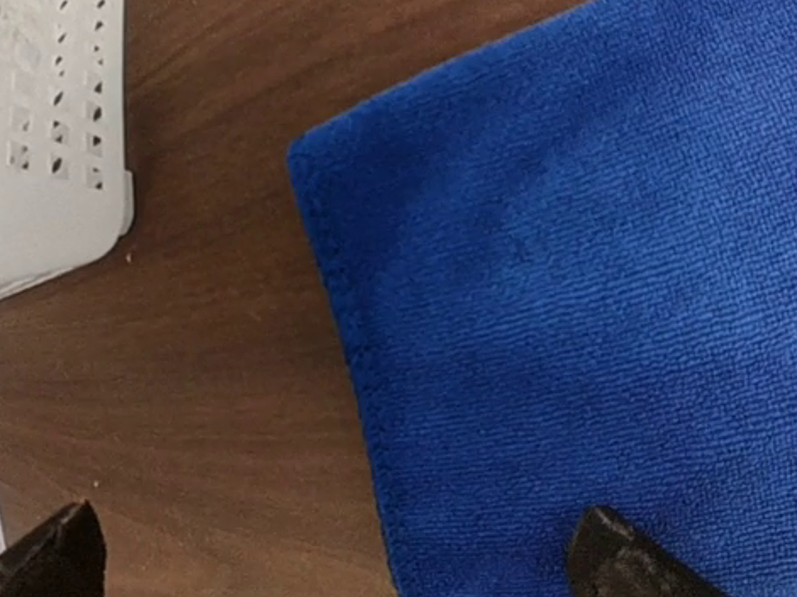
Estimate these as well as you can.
- Is the gripper lined up with the blue towel located at (589, 253) to within 5.1cm? Write 1 for yes and 0 for no.
- 0
- How far away along the pointing direction is the blue towel located at (589, 253) from the gripper fingertips? Answer in centimetres.
- 2.6cm
